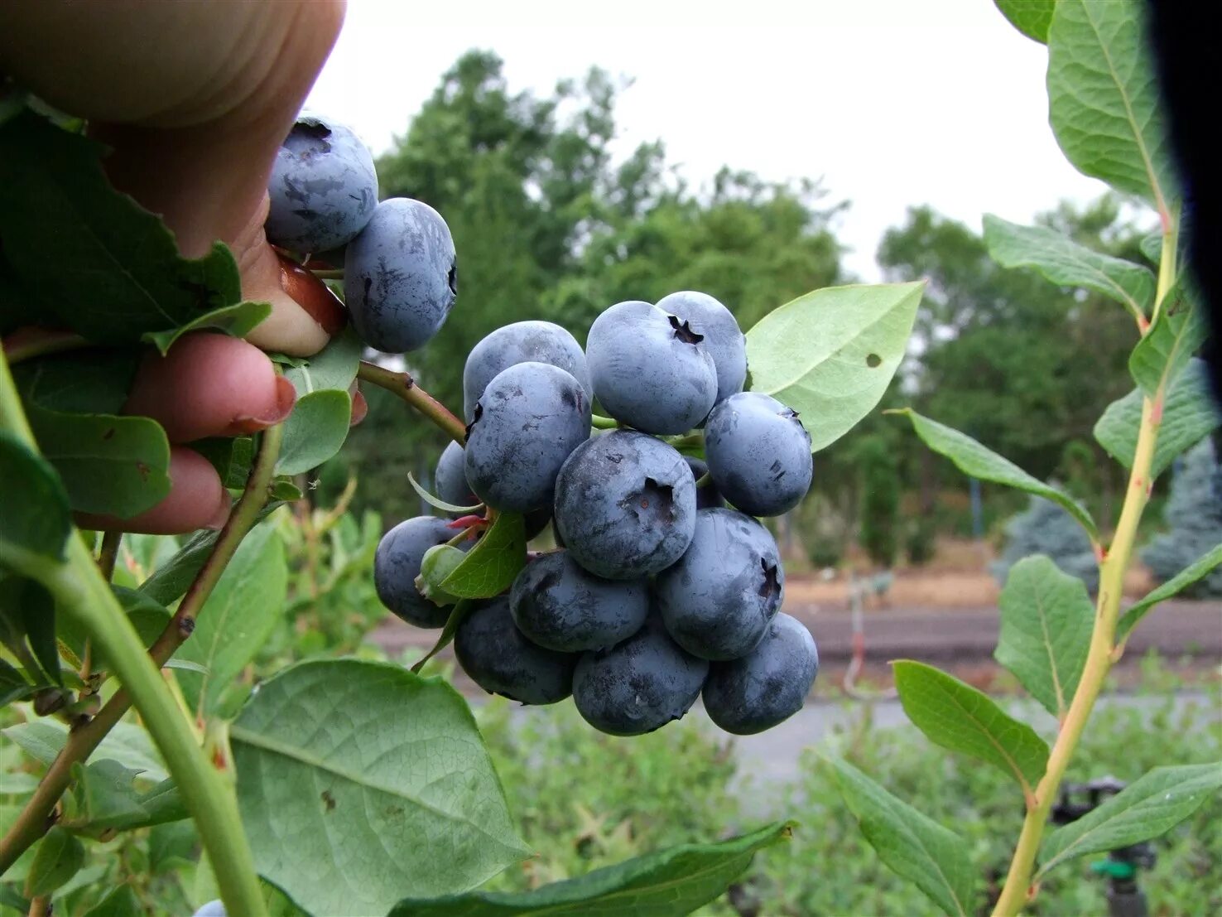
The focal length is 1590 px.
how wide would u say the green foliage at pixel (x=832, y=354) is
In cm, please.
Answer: Best guess: 1.7 centimeters.
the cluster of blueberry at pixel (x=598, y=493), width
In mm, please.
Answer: I'd put it at 49 millimeters.
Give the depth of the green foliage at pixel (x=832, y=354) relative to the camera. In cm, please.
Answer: Close to 20.5 centimeters.
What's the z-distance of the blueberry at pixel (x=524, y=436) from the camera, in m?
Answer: Approximately 0.172 meters.
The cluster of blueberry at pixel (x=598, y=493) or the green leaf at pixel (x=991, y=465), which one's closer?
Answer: I'd say the cluster of blueberry.
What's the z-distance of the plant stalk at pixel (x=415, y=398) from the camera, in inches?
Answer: 7.1 inches.
